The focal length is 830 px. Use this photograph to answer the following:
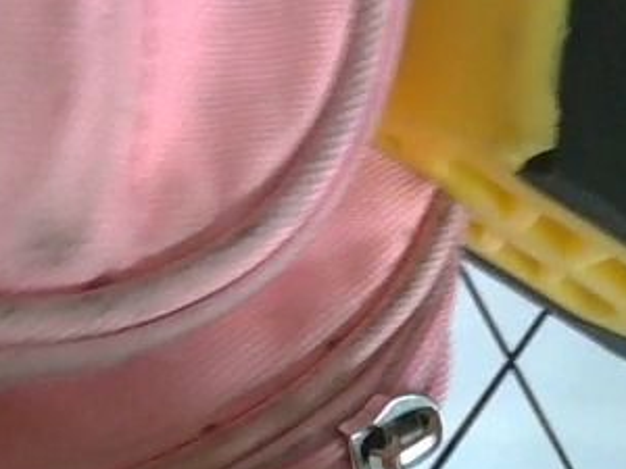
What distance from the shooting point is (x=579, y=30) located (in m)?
0.097

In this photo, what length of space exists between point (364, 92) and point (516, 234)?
1.18 inches

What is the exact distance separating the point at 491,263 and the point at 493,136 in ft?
0.145

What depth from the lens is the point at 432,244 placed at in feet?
0.412

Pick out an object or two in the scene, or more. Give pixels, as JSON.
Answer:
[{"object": "silver slider", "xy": [391, 438]}, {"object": "bag", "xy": [90, 73]}]

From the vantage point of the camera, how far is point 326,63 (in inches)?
4.12

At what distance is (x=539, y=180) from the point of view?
0.315 feet

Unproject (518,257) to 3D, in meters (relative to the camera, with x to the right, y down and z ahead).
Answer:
(0.033, 0.004, 0.128)

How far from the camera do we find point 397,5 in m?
0.109

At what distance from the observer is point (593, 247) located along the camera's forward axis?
0.104m

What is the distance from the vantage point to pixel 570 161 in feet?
0.308

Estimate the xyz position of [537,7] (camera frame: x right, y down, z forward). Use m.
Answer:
(0.027, -0.027, 0.098)

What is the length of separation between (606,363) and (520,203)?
0.860 feet

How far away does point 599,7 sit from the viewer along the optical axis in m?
0.098
